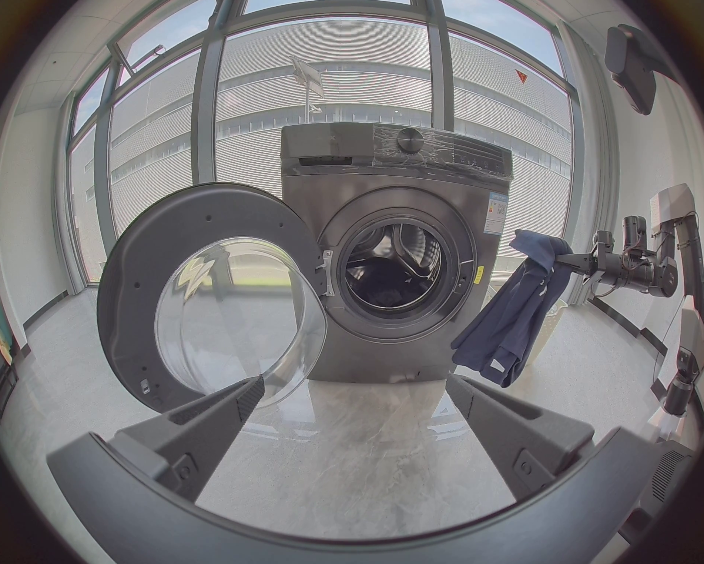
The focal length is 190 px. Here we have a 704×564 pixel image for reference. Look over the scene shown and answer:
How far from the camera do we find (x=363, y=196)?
0.42 meters

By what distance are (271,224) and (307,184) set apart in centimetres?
16.3

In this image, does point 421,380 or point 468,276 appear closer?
point 468,276

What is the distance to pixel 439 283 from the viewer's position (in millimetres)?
534

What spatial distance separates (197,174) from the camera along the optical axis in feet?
2.89

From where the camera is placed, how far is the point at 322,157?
37.0 cm

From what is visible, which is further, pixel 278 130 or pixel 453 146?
pixel 278 130

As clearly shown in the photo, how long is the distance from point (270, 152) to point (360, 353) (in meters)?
1.25

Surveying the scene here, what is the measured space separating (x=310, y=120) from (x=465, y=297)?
1.26 metres

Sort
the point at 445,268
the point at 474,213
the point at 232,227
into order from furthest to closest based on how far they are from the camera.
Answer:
the point at 445,268
the point at 474,213
the point at 232,227

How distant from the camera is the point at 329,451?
462 millimetres

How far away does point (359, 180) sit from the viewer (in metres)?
0.40

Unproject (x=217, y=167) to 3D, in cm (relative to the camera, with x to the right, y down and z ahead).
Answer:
(-90.5, -76.7, 100.4)

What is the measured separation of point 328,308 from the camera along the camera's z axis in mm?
547

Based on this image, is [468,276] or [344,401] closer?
[468,276]

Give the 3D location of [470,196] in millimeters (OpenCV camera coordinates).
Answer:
(290, -209, 399)

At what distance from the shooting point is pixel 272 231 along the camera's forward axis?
31.1 cm

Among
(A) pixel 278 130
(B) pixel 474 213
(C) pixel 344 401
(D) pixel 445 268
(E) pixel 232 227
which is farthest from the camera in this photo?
(A) pixel 278 130

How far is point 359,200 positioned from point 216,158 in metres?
1.25

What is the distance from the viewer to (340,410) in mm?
593

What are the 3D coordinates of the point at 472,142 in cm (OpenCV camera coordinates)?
(28.6, -33.2, 34.5)

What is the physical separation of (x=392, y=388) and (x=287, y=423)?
402mm

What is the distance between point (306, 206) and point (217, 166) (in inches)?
45.11
